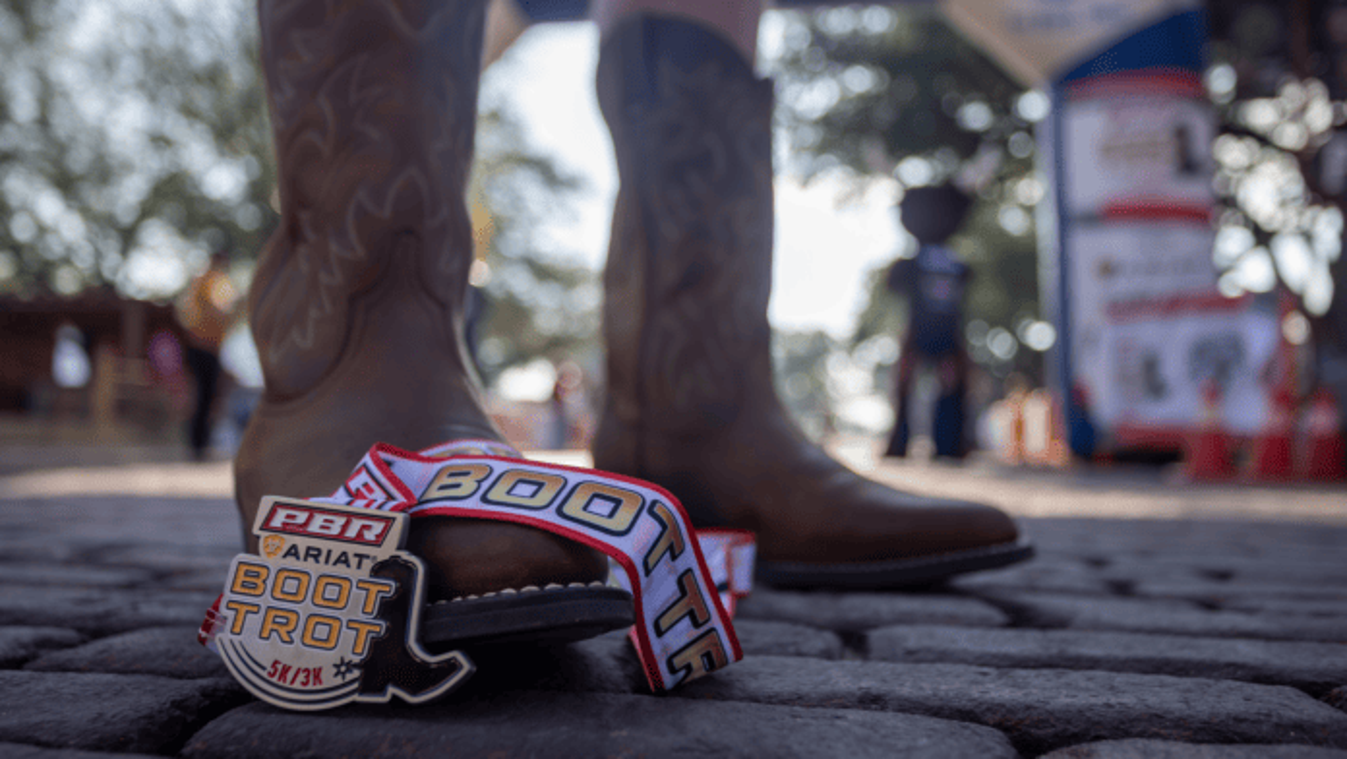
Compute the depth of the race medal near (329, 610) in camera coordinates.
44.2 cm
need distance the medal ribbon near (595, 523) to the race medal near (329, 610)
10.3 cm
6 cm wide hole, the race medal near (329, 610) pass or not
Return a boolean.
false
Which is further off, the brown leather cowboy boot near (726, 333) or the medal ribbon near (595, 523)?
the brown leather cowboy boot
